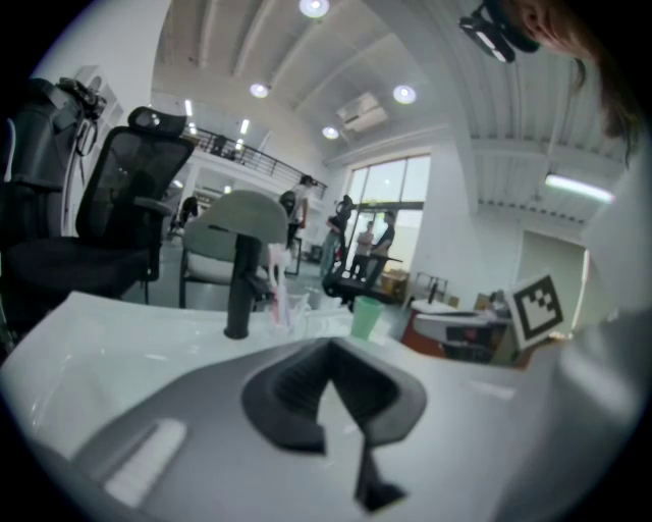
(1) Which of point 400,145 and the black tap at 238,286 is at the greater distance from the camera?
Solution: point 400,145
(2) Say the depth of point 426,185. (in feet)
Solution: approximately 12.1 feet
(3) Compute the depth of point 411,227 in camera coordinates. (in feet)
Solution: approximately 12.8 feet
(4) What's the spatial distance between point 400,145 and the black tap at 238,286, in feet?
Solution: approximately 19.4 feet
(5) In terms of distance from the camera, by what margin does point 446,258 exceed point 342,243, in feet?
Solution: approximately 6.2 feet
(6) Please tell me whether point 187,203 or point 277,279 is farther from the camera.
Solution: point 187,203
